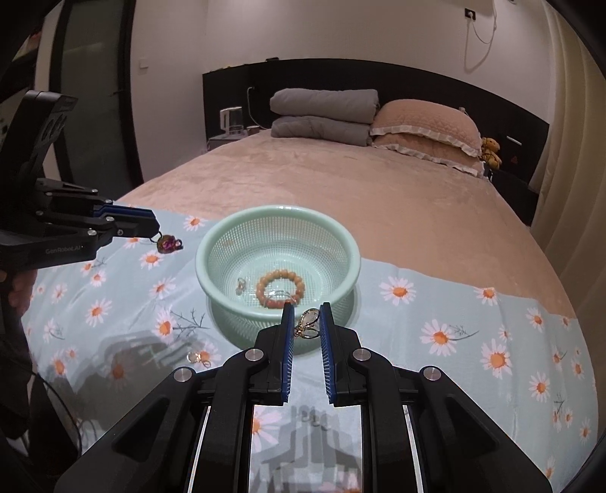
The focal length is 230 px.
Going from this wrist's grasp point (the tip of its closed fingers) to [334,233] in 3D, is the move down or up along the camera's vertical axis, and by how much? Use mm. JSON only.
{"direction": "up", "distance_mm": 64}

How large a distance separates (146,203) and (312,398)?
672 mm

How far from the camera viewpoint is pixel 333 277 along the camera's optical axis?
0.341 meters

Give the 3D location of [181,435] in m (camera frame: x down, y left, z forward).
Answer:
(0.049, 0.033, 0.042)

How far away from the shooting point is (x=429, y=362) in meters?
0.233

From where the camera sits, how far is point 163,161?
167.6cm

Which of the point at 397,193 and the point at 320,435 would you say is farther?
the point at 397,193

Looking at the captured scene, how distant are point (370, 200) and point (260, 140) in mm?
891

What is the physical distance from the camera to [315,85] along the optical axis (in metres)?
1.388

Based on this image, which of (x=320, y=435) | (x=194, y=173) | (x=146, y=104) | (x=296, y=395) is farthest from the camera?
(x=146, y=104)

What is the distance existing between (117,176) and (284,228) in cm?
175.8

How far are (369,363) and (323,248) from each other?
296 mm

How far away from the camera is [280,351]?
8.1cm

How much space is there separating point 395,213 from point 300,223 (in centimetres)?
28.2

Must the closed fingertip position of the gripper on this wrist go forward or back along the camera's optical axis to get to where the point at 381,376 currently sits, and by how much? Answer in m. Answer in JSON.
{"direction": "back", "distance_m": 0.064}

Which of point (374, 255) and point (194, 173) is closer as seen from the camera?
point (374, 255)

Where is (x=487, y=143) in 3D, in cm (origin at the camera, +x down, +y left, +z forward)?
(-72.1, -123.3, 104.7)

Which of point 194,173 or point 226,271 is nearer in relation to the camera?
point 226,271

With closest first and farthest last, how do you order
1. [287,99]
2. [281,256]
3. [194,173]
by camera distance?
1. [281,256]
2. [194,173]
3. [287,99]

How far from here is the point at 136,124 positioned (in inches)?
50.21

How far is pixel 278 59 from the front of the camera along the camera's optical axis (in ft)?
4.522

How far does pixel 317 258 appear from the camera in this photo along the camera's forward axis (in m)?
0.373

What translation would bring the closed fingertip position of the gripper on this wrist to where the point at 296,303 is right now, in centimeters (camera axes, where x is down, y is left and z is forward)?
(3.3, 0.8, 18.1)

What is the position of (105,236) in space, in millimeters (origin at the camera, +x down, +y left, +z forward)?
(-11, 136, 119)

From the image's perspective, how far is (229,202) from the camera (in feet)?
1.784

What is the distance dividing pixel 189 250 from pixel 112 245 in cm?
22.5

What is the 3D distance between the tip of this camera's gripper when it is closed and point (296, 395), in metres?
0.146
